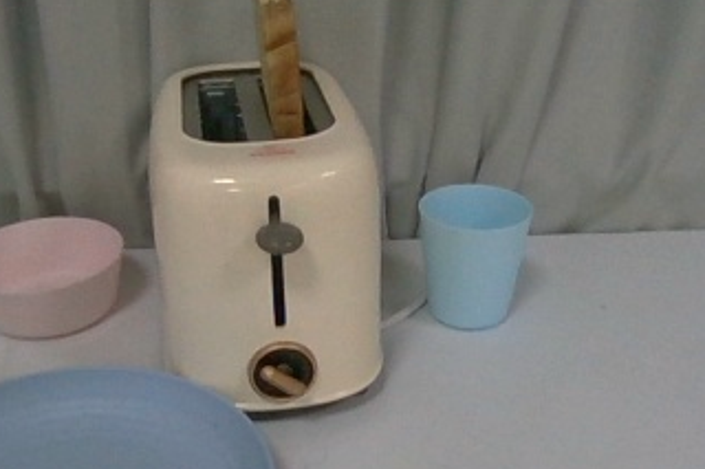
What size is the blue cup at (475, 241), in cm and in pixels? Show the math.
Real size ≈ 10.4 cm
Edges: (475, 186), (475, 329)
Apparent size = 329 − 186 = 143 px
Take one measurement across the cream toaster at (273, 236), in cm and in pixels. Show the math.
Real size ≈ 12.7 cm
Edges: (155, 239), (380, 235)
Apparent size = √((380 − 155)² + (239 − 235)²) = 225 px
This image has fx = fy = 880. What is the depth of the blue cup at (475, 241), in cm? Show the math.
Distance from the camera = focal length × real size ÷ apparent size = 880 × 10.4 ÷ 143 = 64.0 cm
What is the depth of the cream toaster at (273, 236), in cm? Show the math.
Distance from the camera = focal length × real size ÷ apparent size = 880 × 12.7 ÷ 225 = 49.7 cm
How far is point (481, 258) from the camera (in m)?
0.58
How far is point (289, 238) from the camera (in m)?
0.45
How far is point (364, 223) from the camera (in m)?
0.49
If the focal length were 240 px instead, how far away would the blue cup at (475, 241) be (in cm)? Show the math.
Distance from the camera = focal length × real size ÷ apparent size = 240 × 10.4 ÷ 143 = 17.5 cm
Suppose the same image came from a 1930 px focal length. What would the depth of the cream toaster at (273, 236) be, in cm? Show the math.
Distance from the camera = focal length × real size ÷ apparent size = 1930 × 12.7 ÷ 225 = 108.9 cm
